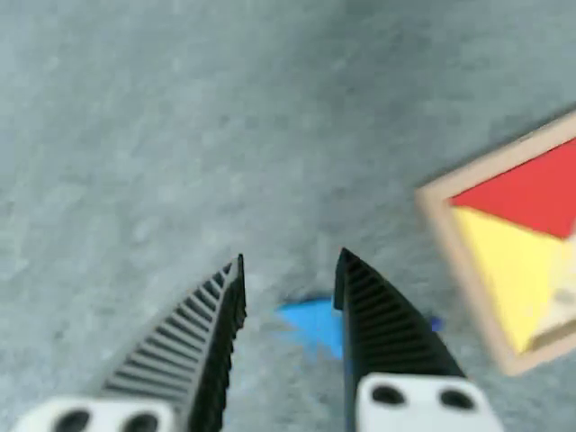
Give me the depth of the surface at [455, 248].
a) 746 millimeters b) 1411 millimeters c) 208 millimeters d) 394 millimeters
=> c) 208 millimeters
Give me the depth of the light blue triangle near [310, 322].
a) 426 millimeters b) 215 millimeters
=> b) 215 millimeters
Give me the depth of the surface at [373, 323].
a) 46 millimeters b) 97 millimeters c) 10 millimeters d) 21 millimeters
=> b) 97 millimeters
